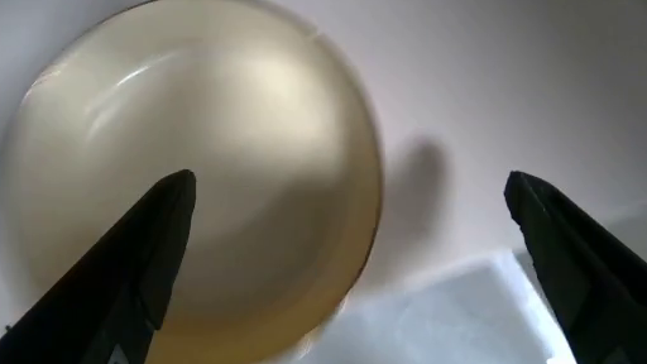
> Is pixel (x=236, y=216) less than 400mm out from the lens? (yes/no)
Yes.
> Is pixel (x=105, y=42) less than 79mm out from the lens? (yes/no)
No.
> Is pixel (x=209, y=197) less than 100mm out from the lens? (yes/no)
No.
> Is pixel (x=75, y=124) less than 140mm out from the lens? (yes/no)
No.
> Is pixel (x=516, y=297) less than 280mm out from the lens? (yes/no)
No.
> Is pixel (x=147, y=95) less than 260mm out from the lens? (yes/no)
Yes.
